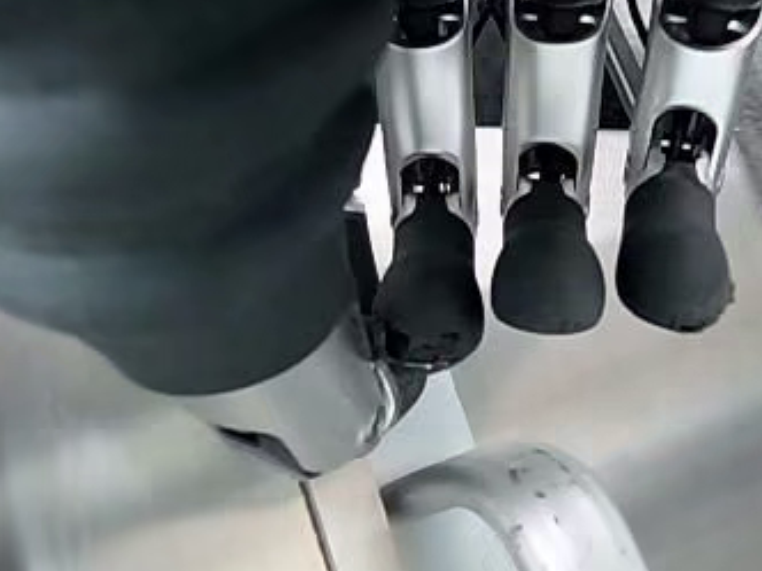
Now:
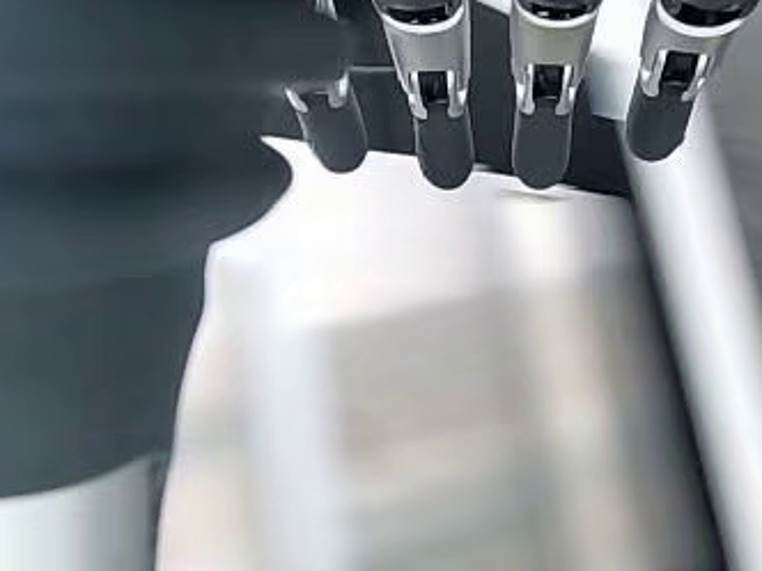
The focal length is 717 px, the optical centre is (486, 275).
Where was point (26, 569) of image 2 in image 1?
moved
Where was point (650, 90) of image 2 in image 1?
on the gripper
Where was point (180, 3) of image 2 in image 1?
on the gripper
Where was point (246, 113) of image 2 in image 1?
on the gripper
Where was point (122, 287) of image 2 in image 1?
on the gripper
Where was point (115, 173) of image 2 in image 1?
on the gripper
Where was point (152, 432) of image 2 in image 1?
on the gripper
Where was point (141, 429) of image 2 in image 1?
on the gripper
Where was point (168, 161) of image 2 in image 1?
on the gripper
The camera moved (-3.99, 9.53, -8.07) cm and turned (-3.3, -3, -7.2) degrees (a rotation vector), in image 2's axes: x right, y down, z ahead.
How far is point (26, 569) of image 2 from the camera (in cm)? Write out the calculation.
Match in image 1: it moved, so can't triangulate
Depth by eye ≈ 7.2 cm
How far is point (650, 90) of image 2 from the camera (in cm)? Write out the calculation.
Match in image 1: it moves with the camera, so can't triangulate
Depth by eye ≈ 14.6 cm
